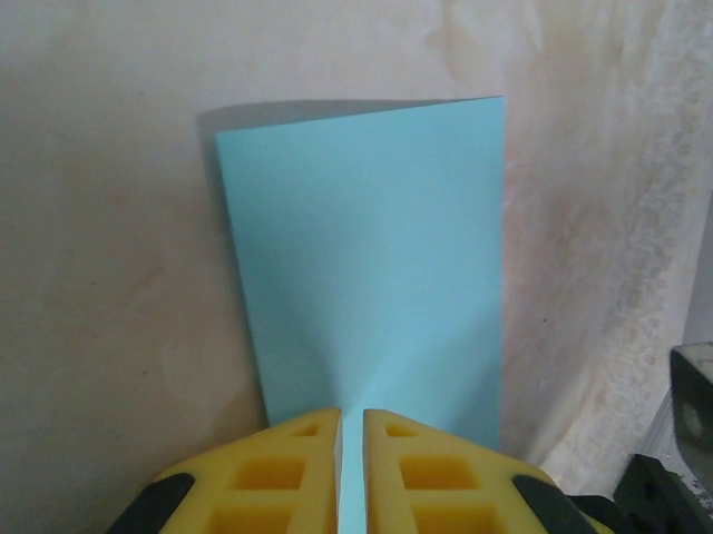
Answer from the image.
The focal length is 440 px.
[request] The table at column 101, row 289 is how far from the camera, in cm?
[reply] 6.3 cm
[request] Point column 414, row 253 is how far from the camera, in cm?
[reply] 11.2 cm
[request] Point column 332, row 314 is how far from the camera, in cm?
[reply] 9.6 cm
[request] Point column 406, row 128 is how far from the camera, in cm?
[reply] 10.2 cm
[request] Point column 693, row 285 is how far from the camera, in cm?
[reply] 51.2 cm
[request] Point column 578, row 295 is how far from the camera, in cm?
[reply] 21.5 cm
